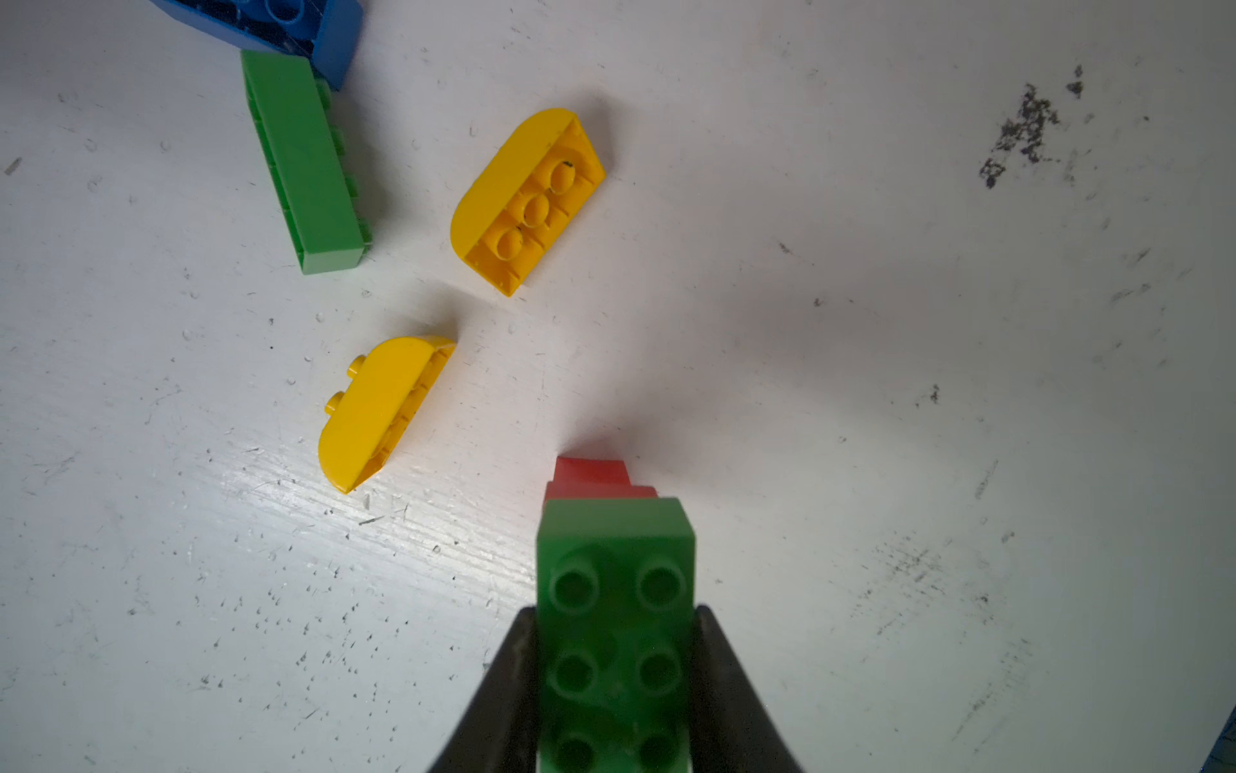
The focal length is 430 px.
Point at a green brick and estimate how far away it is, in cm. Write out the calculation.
Pixel: (615, 549)
Edge pixels: (538, 635), (689, 635)
Apparent size = 689 − 538 = 151 px
Actual size ≈ 2.9 cm
Depth = focal length × actual size ÷ apparent size = 430 × 2.9 ÷ 151 = 8.3 cm
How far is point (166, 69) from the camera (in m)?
0.172
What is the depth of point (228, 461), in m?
0.190
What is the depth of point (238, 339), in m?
0.185
